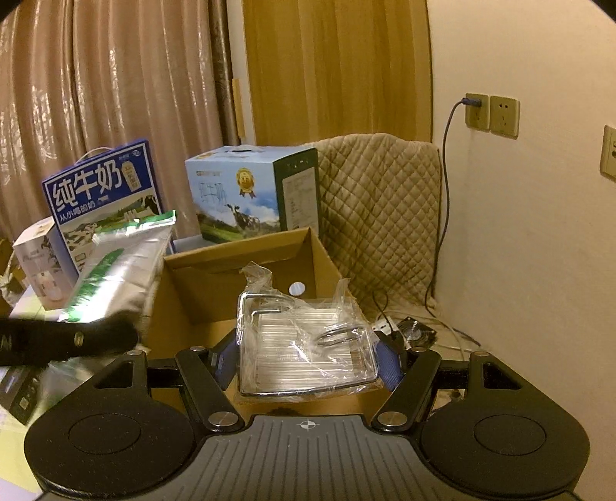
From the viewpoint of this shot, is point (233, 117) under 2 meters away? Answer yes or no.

yes

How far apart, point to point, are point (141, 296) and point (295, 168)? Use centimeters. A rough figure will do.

39

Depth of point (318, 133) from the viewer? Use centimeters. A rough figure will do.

65

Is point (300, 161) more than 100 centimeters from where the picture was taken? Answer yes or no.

no

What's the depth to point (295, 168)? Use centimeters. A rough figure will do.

48

